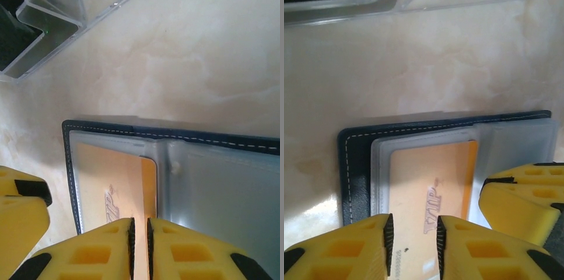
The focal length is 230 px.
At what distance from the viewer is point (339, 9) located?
84mm

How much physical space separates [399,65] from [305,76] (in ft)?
0.131

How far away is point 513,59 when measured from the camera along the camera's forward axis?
0.145 m

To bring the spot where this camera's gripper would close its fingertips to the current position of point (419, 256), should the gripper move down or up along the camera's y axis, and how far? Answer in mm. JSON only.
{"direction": "down", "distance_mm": 32}

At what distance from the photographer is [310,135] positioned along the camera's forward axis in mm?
91

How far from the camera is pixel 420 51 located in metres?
0.108

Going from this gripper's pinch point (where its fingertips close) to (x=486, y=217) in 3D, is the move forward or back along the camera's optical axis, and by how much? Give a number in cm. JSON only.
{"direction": "forward", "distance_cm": 2.7}

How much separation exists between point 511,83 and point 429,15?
7.3 cm

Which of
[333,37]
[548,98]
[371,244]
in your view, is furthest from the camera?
[548,98]

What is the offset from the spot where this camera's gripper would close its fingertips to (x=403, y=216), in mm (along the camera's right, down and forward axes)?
(-7, 4, 22)

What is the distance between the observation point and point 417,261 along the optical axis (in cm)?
13.0

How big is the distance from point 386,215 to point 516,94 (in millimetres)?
119

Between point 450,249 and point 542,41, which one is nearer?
point 450,249

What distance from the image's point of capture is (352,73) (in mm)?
93

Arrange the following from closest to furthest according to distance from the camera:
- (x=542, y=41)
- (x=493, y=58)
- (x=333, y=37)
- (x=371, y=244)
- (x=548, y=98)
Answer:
(x=371, y=244) → (x=333, y=37) → (x=493, y=58) → (x=542, y=41) → (x=548, y=98)

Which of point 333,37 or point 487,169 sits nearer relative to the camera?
point 333,37

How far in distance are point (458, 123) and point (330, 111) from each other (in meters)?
0.069

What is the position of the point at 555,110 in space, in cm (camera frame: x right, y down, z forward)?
(10.6, -2.4, 18.9)

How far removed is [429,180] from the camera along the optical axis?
11.9 cm

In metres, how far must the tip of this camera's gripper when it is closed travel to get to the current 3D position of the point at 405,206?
0.022

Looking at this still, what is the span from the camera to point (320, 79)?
0.286 ft

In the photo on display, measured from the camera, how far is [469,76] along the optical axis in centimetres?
12.9

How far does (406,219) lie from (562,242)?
0.225ft

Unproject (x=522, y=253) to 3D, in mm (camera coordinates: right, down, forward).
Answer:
(27, 31, 63)

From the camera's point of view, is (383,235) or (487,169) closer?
(383,235)

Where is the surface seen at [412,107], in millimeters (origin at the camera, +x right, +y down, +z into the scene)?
(-6, -16, 114)

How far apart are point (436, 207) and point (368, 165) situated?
0.046m
